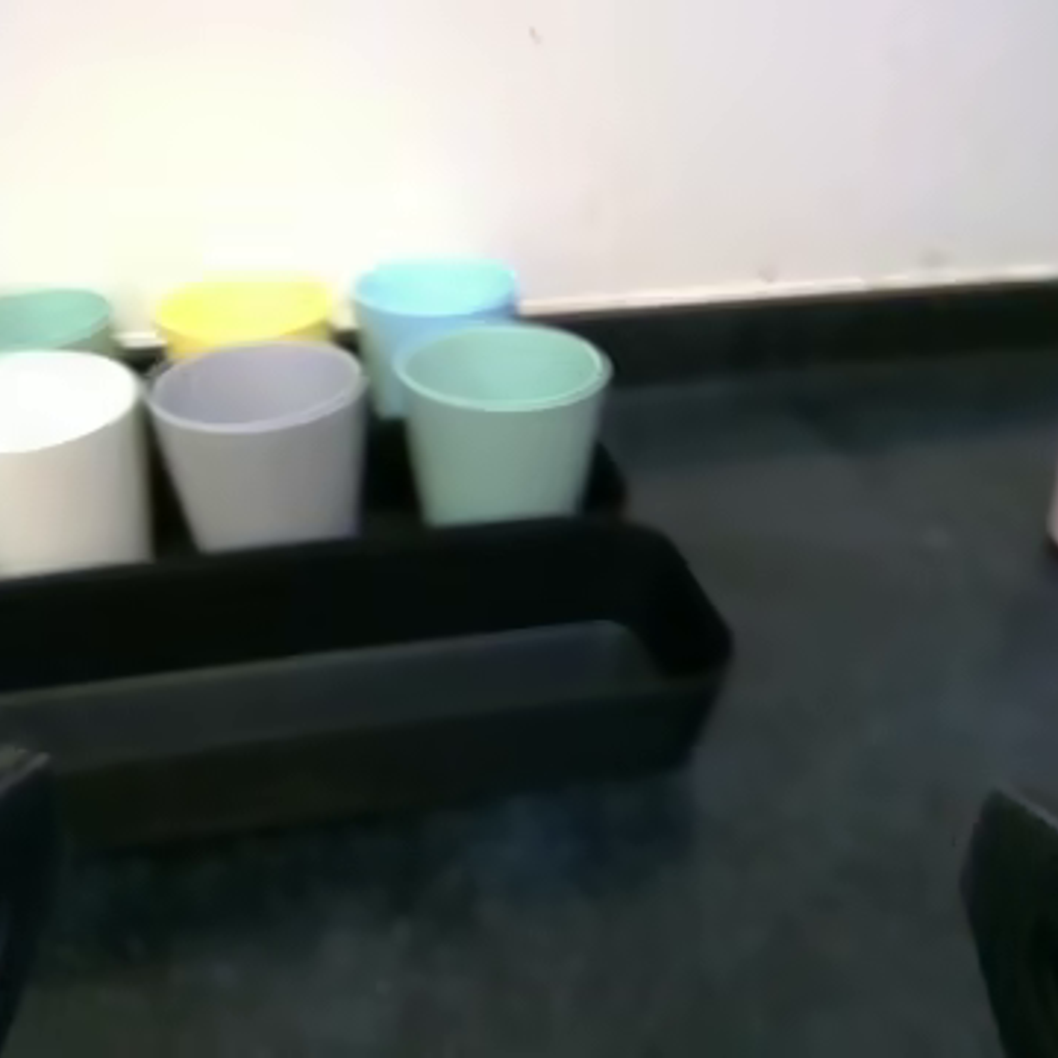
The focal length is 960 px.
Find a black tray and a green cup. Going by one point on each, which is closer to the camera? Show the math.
Black tray: at (286, 686), depth ≈ 34.0 cm
Green cup: at (506, 380), depth ≈ 40.5 cm
Compare the depths: 34.0 < 40.5
Answer: black tray
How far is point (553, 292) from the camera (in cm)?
52.6
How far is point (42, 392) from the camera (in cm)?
37.5
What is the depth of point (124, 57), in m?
0.429
